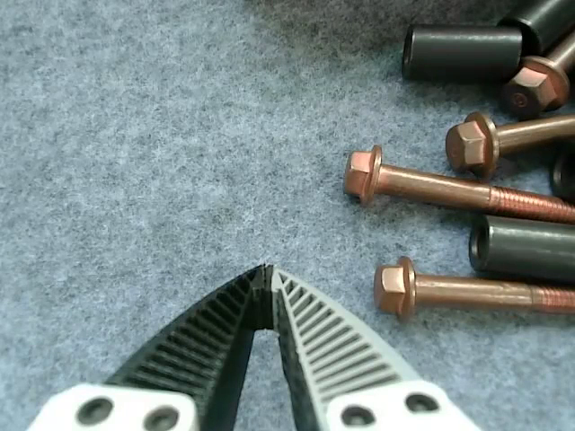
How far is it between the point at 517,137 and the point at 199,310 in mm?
105

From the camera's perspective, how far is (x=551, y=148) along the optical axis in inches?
5.08

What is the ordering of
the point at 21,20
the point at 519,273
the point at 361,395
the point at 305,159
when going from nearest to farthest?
the point at 361,395 < the point at 519,273 < the point at 305,159 < the point at 21,20

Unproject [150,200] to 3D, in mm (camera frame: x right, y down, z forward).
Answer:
(-47, -5, 140)

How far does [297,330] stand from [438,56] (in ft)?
0.311

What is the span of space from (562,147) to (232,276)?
113 millimetres

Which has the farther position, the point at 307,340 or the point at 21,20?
the point at 21,20

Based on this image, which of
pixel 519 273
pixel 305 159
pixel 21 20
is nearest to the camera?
pixel 519 273

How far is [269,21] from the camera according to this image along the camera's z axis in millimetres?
145

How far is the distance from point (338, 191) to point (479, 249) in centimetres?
4.6

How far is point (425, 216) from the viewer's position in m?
0.130

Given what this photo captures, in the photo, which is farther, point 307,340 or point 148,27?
point 148,27

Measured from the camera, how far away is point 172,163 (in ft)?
0.461

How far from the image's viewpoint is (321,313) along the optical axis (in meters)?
0.099

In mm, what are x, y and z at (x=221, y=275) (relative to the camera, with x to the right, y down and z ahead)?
(-22, 20, 134)

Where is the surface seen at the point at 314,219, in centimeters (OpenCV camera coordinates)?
(0.9, 0.2, 13.4)

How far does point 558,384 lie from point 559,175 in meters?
0.063

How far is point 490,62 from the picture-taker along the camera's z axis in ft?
0.415

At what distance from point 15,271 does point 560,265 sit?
173 mm

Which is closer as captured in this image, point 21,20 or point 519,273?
point 519,273

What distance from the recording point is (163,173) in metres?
0.140

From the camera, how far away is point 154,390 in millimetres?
78

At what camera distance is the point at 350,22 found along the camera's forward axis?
142 mm
